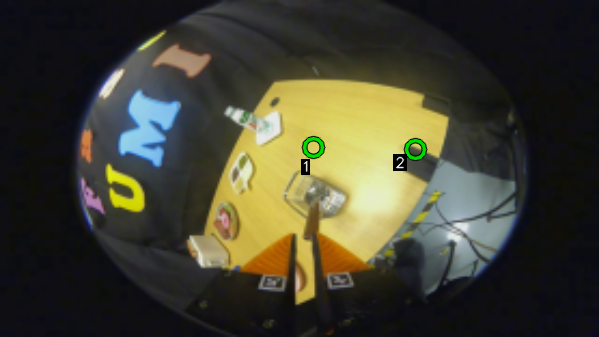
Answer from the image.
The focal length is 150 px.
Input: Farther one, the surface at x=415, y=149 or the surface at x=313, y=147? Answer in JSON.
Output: {"answer": "surface at x=313, y=147"}
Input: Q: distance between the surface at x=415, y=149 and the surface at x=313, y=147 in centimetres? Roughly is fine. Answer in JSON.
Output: {"answer_cm": 27}
